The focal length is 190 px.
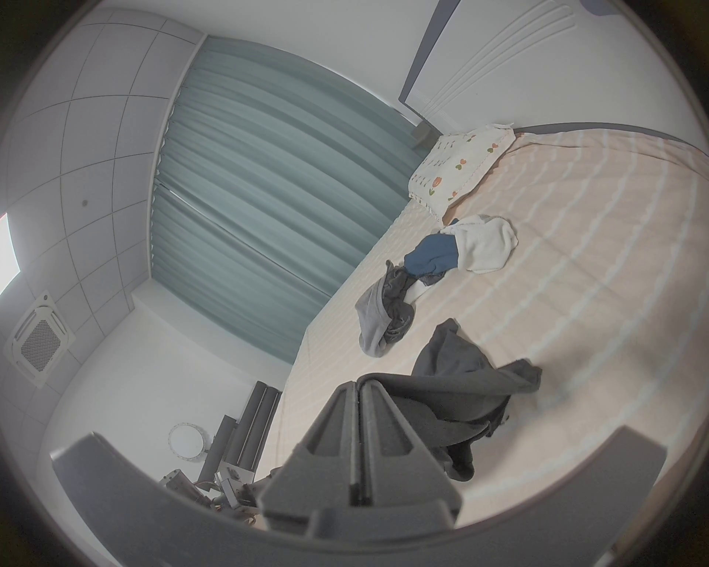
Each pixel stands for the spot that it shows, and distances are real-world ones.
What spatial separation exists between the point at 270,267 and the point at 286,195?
2.496ft

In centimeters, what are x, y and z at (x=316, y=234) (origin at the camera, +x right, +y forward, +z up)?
(-33.5, 167.1, 44.6)

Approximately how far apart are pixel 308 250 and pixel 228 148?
121.4 cm

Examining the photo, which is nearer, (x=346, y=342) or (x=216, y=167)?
(x=346, y=342)

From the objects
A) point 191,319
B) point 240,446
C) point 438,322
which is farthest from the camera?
point 191,319

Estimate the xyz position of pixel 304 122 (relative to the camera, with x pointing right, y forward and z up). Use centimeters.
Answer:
(-38.7, 118.0, 125.6)

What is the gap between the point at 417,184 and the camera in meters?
0.880

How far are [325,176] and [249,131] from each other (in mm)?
799

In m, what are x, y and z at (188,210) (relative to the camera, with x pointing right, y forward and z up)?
(-1.805, 1.593, 0.799)

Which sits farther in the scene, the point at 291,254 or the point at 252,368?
the point at 252,368

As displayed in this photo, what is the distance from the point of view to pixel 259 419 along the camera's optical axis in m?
2.024

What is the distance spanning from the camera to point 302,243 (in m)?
1.730

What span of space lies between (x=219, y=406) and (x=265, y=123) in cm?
334.3

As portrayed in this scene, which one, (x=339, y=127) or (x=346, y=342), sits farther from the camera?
(x=339, y=127)

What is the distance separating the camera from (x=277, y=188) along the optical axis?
146.8 centimetres

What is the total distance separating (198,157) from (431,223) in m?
2.133

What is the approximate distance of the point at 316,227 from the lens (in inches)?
64.46

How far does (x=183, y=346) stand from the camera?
2.189 metres

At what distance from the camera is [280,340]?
2547 mm

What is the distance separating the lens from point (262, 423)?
2.016 m

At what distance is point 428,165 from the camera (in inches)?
34.51

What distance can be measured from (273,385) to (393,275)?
109.80 inches

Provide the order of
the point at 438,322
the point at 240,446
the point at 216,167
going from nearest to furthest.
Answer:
the point at 438,322
the point at 216,167
the point at 240,446
